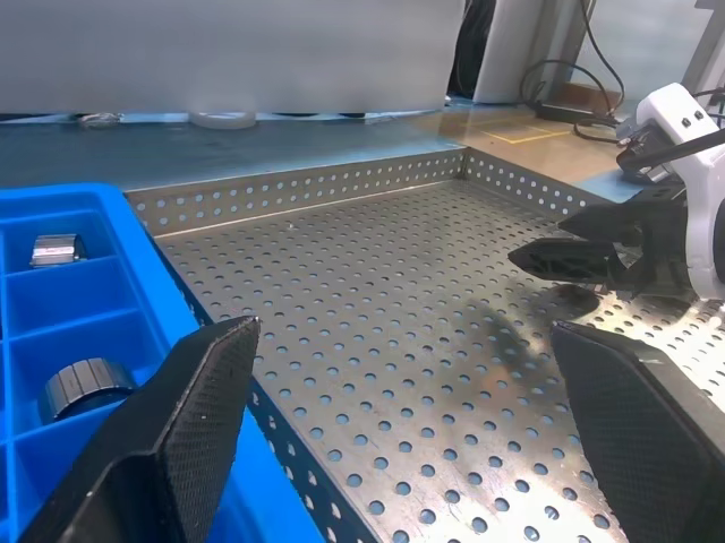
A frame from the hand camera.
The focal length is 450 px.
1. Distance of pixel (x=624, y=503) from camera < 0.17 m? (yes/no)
yes
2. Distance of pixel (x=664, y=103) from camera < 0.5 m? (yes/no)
yes
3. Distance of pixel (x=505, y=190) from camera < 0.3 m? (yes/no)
no
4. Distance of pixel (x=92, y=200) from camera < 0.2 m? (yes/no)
no
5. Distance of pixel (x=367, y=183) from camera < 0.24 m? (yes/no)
no
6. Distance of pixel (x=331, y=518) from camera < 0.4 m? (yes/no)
yes
